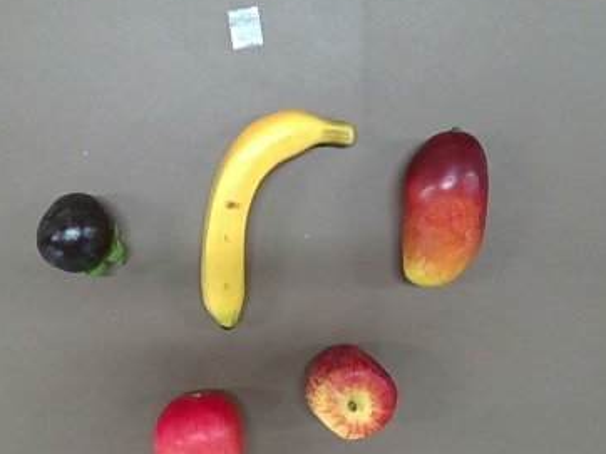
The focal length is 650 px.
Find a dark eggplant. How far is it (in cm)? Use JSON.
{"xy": [81, 242], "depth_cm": 49.3}
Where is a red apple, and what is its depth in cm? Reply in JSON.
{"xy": [352, 392], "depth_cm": 50.1}
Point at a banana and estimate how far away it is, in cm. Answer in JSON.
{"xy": [285, 133], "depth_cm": 49.3}
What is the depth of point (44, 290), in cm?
55.7
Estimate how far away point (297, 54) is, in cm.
51.2
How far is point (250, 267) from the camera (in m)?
0.547
